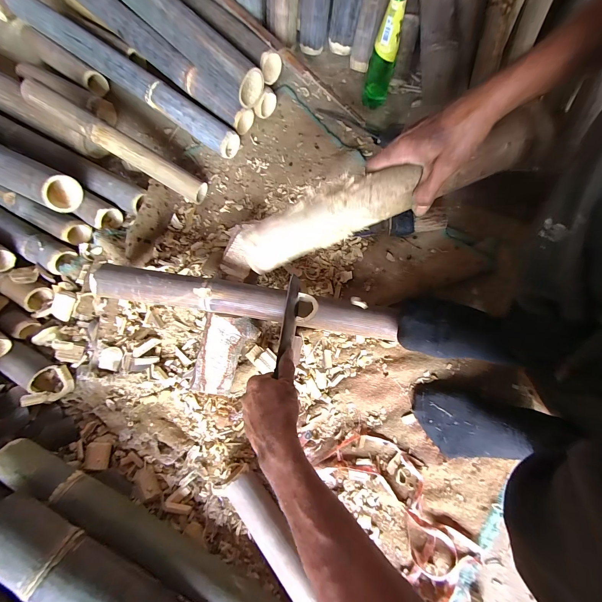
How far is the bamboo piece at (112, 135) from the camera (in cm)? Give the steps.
Opposite edges: (21, 85), (204, 196)
True span: about 44.4 cm
Span in pixels = sqrt((204 - 21)^2 + (196 - 85)^2) = 214 px
Focal length: about 270 px
Distance = focal length * true span / span in pixels = 270 * 44.4 / 214 = 56.0 cm
